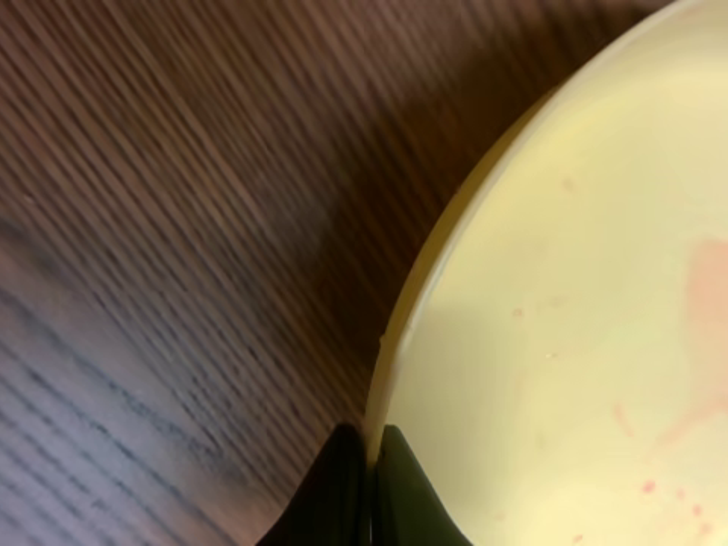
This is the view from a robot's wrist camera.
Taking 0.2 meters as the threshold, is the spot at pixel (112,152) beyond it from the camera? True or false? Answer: False.
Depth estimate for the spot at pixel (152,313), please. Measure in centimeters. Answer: 12.7 centimeters.
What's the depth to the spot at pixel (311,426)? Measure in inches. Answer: 5.4 inches.
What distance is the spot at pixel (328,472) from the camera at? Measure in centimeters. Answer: 7.3 centimeters.
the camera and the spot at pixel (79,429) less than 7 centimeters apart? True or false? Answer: False.
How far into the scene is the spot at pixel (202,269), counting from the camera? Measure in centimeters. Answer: 12.7 centimeters.
